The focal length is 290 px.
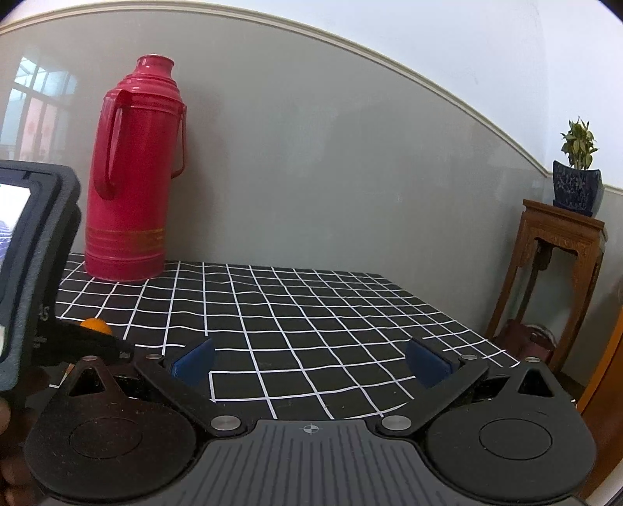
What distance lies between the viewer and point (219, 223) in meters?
0.542

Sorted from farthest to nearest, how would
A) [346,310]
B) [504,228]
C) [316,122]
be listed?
[504,228] → [316,122] → [346,310]

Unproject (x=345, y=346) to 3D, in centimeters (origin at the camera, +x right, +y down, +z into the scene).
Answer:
(4.1, 9.3, 34.2)

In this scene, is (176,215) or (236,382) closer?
(236,382)

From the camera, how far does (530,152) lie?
90.5 centimetres

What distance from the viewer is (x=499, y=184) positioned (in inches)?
32.77

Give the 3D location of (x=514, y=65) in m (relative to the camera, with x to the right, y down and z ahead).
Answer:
(0.845, -0.847, 0.758)

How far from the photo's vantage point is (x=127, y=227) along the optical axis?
358 mm

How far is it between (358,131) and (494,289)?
81.4 centimetres

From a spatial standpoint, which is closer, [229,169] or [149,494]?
[149,494]

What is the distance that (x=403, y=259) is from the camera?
0.743m

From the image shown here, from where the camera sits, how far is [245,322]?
0.352 meters

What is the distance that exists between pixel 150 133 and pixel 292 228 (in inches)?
13.55

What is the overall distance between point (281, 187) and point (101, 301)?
398 mm

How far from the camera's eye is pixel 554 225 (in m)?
0.670

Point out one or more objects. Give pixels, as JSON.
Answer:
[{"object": "potted plant", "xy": [576, 174]}, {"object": "orange", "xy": [95, 324]}]

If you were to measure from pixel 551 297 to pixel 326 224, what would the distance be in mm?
1045

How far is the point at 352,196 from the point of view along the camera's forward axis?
635mm
